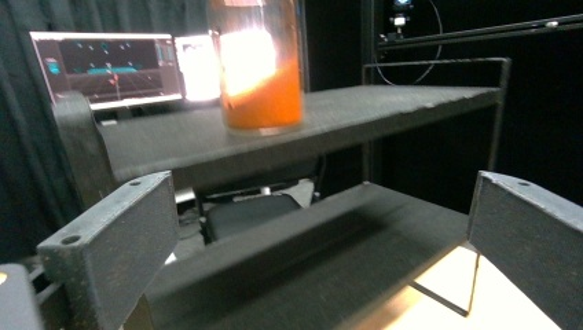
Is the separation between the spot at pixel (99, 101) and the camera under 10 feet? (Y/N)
Y
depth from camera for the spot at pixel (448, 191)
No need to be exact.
~4 feet
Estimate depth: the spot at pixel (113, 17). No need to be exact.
~5 feet
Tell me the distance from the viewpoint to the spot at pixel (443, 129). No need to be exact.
~4 feet
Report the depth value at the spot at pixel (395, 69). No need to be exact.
~5 feet
